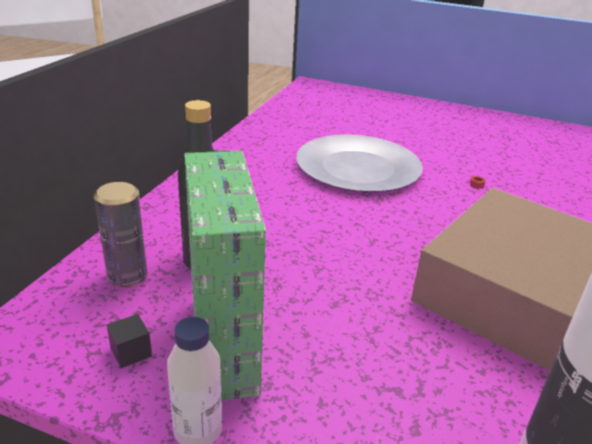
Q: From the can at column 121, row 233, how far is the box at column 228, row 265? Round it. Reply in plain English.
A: A string stretched from the can at column 121, row 233 to the box at column 228, row 265 would measure 0.25 m.
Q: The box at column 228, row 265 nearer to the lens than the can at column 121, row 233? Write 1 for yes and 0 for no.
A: 1
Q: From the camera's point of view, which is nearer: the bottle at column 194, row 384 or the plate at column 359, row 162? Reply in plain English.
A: Looking at the bottle at column 194, row 384 and the plate at column 359, row 162, what sits nearer the lens is the bottle.
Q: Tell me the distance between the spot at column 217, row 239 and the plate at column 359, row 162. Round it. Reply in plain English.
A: Measured point to point, the spot at column 217, row 239 and the plate at column 359, row 162 are 0.65 m apart.
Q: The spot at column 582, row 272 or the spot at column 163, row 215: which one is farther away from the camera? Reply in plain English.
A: As for the spot at column 582, row 272 and the spot at column 163, row 215, the farther away is the spot at column 163, row 215.
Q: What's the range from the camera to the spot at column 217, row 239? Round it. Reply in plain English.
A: In this image, the depth of the spot at column 217, row 239 is roughly 0.48 m.
